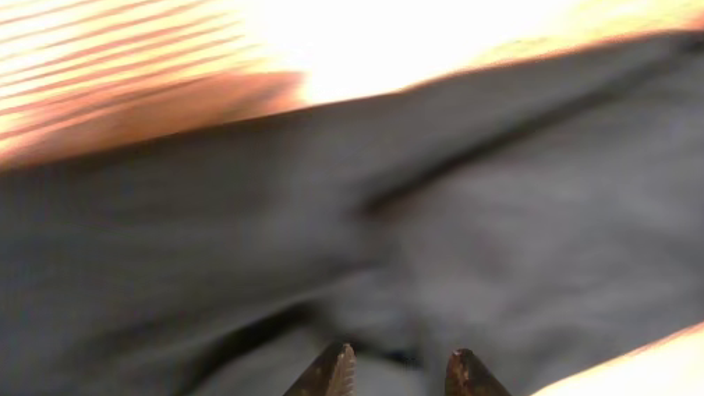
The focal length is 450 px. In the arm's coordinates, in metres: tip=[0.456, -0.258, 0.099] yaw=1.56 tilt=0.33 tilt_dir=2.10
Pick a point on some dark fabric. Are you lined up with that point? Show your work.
Dark fabric: at (508, 212)
Where the gripper would land: (332, 218)
Offset right in the image ≈ 0.083 m
Offset up in the image ≈ -0.004 m
Image right, in the arm's axes = (cos(yaw), sin(yaw)) = (cos(1.56), sin(1.56)) = (0.011, 1.000)
Image up, in the arm's axes = (-sin(yaw), cos(yaw)) = (-1.000, 0.011)
Move = offset right · image right + offset up · image up = 0.083 · (0.011, 1.000) + (-0.004) · (-1.000, 0.011) = (0.005, 0.083) m
New position = tip + move = (0.456, -0.258) + (0.005, 0.083) = (0.461, -0.175) m
Distance to move = √(0.005² + 0.083²) = 0.083 m
Lined up (within 0.02 m)? 0.083 ≥ 0.02, so no
